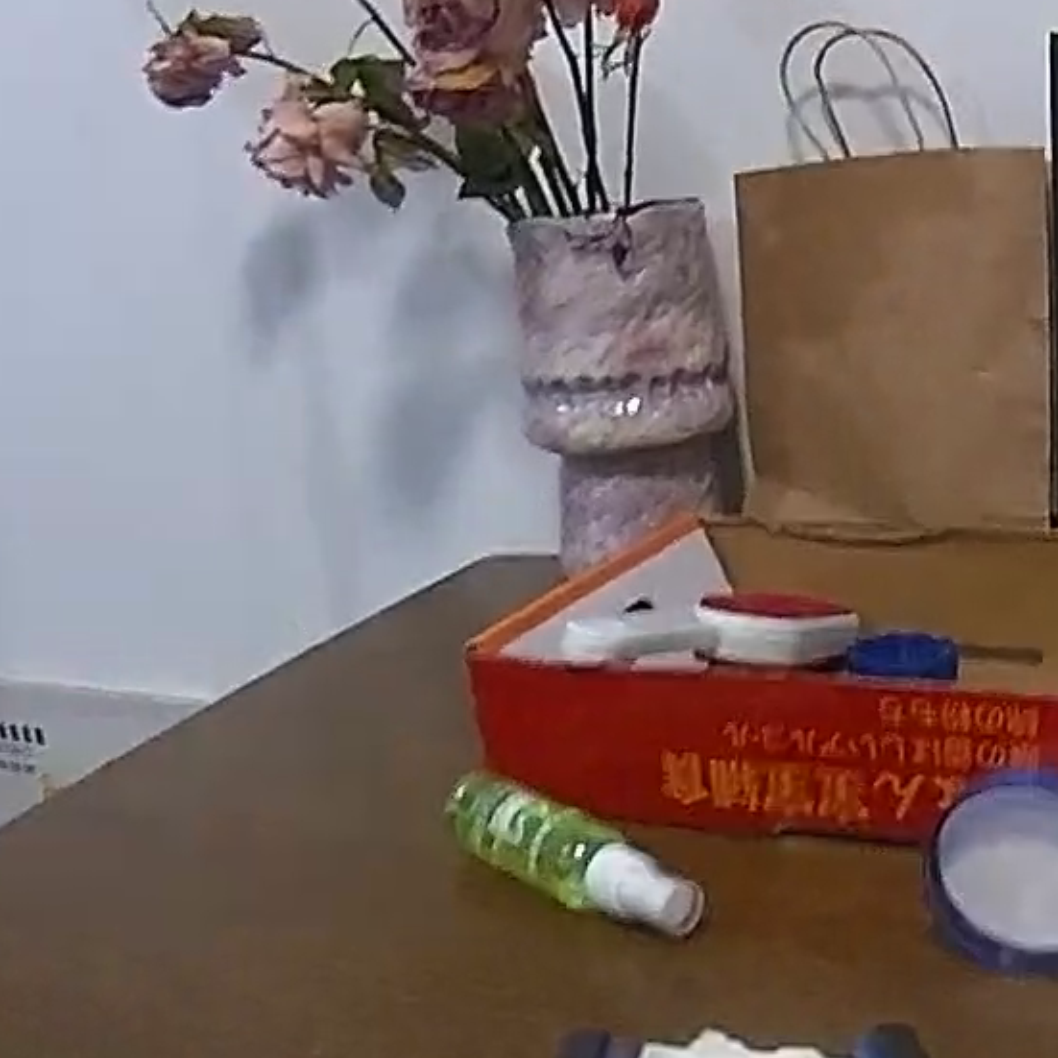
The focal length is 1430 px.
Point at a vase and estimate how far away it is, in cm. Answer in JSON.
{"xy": [623, 308], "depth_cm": 83.3}
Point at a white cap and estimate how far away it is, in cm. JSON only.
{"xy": [634, 888], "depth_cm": 49.8}
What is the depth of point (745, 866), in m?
0.54
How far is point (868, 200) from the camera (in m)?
0.82
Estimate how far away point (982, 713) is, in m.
0.51
